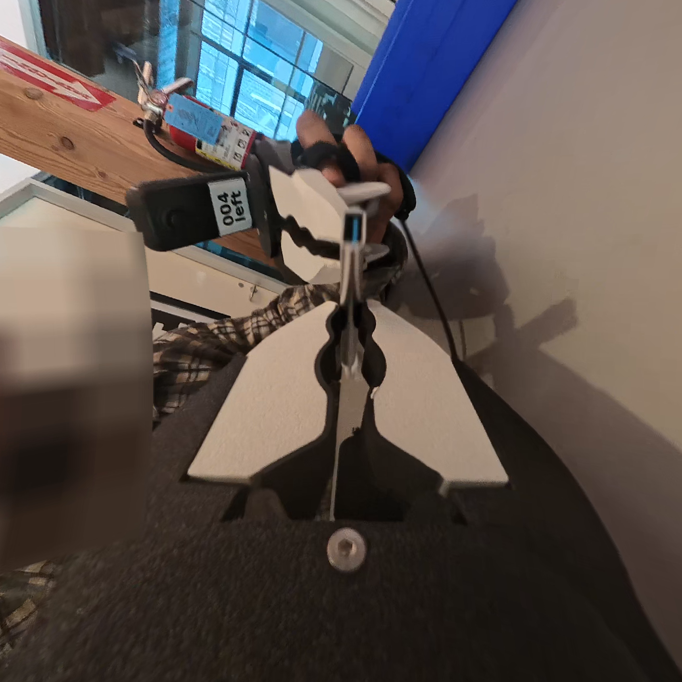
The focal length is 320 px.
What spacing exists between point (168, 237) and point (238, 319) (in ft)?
1.037

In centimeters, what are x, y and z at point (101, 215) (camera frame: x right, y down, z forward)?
(-162.5, -86.0, 218.4)

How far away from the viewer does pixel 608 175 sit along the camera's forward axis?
0.535 feet

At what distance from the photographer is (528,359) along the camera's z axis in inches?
6.80

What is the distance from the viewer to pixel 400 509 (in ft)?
0.756

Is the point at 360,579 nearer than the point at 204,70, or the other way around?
the point at 360,579

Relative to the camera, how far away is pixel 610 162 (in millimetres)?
164

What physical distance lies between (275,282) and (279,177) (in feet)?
8.055

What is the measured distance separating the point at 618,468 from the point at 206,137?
0.838 metres

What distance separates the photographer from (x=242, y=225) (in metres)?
0.259

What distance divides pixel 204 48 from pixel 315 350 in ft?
17.829

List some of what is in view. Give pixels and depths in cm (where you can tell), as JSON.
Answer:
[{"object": "thin black cable", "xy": [430, 278]}, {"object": "hub", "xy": [352, 262], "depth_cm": 11.8}]

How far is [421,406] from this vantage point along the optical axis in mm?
80

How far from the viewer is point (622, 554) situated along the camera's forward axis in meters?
0.113

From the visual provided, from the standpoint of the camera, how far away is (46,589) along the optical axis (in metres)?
0.272

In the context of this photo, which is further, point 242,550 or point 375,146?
point 375,146

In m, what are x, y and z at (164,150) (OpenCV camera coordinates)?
(-0.382, -0.416, 0.688)

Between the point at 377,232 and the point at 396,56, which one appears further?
the point at 396,56
